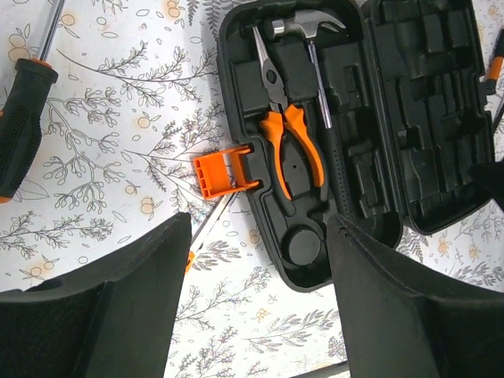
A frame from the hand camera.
Input: how far left-right is the orange-handled pliers relative to the hand
Answer in m.
Output: 0.016 m right
Input: Tell me whether the jaws would still fall short of the orange-handled pliers once pushed 0.19 m along their axis. (yes/no)
Output: No
